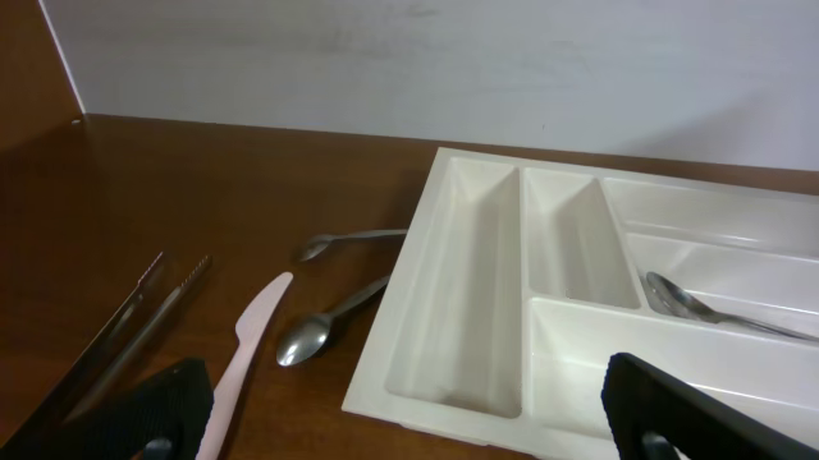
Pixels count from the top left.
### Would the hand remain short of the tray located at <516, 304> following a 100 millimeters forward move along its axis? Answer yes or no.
Yes

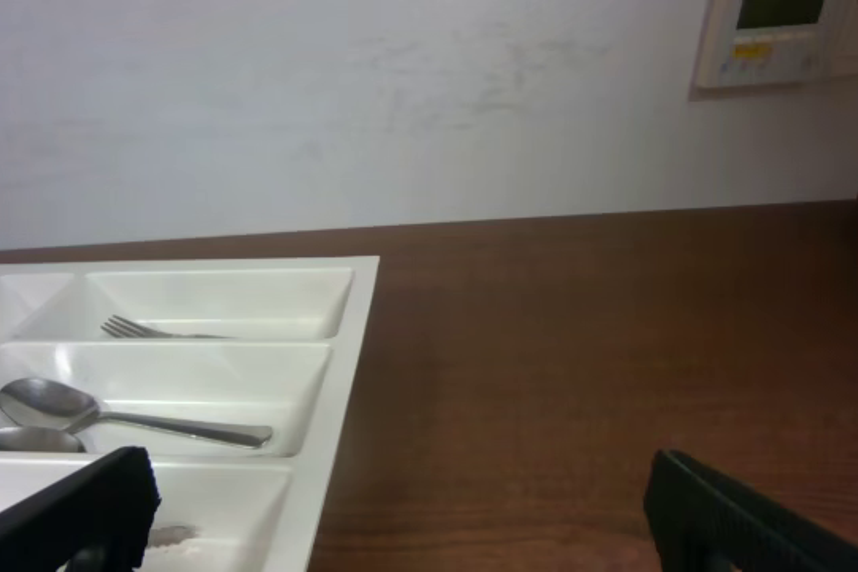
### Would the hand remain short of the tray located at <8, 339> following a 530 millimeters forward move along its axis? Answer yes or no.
No

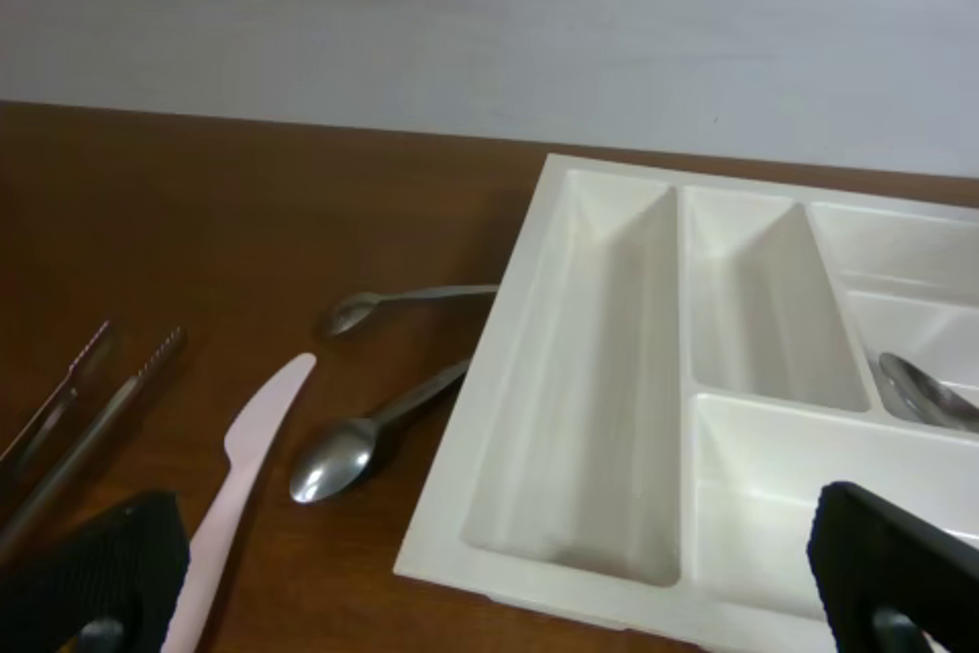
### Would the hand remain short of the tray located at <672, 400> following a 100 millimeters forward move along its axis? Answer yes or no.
Yes

